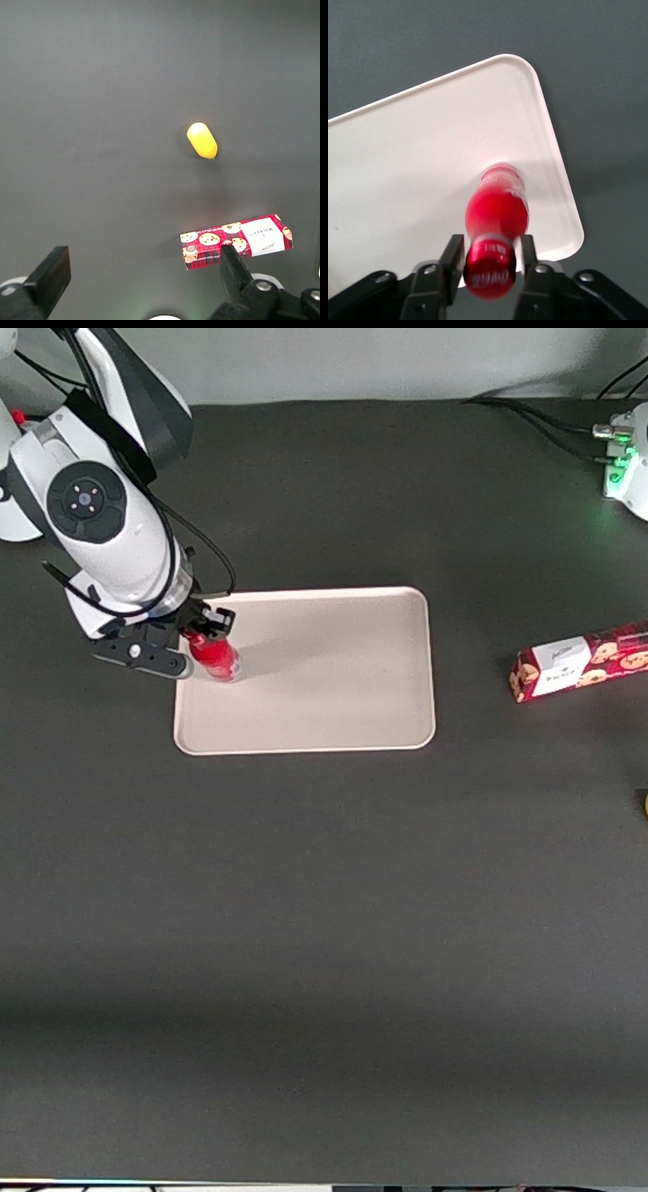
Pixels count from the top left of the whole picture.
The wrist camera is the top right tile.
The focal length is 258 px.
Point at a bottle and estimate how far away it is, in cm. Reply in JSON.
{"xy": [496, 213], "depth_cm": 16.4}
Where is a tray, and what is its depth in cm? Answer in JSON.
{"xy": [388, 167], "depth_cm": 29.8}
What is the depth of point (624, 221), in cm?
32.1
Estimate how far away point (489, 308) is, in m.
0.35
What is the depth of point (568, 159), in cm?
29.7
